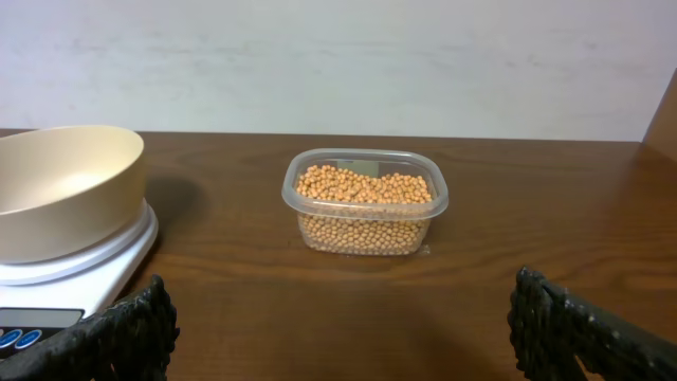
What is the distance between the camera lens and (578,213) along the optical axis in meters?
0.425

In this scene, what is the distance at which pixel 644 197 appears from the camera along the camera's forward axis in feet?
1.505

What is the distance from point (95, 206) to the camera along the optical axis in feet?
0.889

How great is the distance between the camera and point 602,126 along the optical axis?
0.614m

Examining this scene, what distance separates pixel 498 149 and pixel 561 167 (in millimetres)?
95

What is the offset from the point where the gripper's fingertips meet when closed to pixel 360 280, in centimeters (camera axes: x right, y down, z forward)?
(2.4, 5.2, 23.0)

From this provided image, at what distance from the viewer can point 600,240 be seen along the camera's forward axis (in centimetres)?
38.1

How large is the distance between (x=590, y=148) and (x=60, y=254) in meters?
0.745

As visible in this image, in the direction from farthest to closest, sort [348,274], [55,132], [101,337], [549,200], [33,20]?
[33,20], [549,200], [55,132], [348,274], [101,337]

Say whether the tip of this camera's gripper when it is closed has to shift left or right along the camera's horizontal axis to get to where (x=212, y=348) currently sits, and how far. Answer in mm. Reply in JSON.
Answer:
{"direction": "left", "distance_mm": 95}

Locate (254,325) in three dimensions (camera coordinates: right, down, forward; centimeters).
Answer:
(-6.7, 11.3, 28.2)

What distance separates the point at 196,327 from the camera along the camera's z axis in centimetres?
28.0

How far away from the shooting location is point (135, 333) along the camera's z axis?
3.07 inches

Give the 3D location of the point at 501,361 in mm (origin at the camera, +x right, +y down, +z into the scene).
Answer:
(126, 131, 257)

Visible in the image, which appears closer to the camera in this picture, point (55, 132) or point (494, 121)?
point (55, 132)

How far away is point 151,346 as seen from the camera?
84 mm

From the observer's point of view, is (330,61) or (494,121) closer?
(330,61)

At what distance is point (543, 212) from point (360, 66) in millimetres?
344

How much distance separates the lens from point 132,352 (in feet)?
0.252

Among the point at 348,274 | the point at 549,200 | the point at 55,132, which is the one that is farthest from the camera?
the point at 549,200

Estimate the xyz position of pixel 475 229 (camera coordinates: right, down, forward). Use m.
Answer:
(0.161, 0.047, 0.394)

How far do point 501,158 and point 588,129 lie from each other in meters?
0.210

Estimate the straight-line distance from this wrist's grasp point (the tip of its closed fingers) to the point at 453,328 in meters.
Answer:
0.225

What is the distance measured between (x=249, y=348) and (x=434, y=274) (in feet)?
0.593

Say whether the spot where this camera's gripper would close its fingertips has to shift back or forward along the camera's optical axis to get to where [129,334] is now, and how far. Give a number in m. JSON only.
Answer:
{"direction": "back", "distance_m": 0.019}

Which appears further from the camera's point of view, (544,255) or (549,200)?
(549,200)

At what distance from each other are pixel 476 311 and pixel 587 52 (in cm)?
50.4
